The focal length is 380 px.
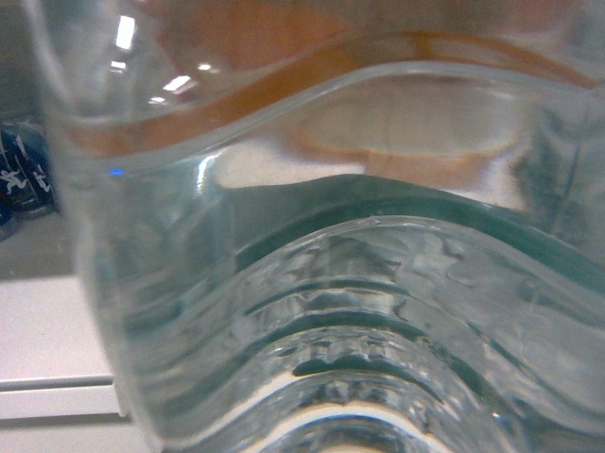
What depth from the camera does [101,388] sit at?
32.6 centimetres

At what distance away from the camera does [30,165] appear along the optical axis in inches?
19.30

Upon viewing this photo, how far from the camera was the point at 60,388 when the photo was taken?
0.330 meters

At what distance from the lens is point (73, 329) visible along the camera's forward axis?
1.238ft

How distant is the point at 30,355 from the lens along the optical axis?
35.7 centimetres

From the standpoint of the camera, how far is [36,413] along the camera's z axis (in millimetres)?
333

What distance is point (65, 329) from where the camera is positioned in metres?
0.379

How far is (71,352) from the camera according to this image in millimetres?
353

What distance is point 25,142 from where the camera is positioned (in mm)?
469
